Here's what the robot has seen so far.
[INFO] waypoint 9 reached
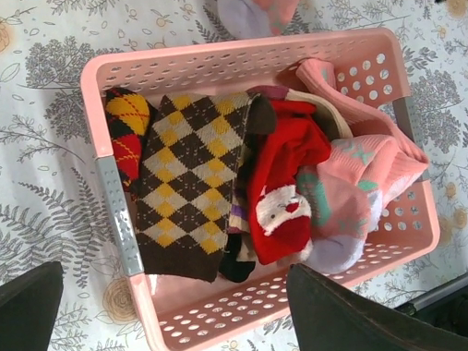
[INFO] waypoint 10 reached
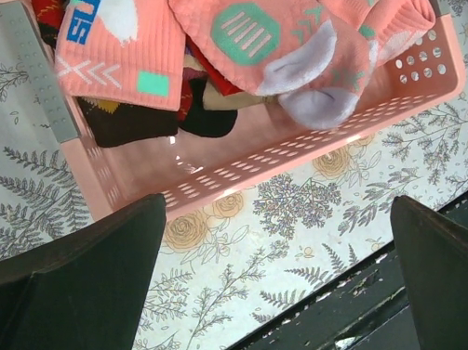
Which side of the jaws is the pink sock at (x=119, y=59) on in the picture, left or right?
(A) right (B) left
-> (B) left
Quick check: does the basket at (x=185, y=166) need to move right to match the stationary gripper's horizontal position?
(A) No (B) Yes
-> (B) Yes
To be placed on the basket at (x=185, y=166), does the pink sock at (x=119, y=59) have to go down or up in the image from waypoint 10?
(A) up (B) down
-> (B) down
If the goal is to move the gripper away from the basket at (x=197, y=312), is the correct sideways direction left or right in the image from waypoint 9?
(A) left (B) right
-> (A) left
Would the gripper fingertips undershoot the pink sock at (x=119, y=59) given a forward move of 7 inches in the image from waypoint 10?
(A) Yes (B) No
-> (B) No
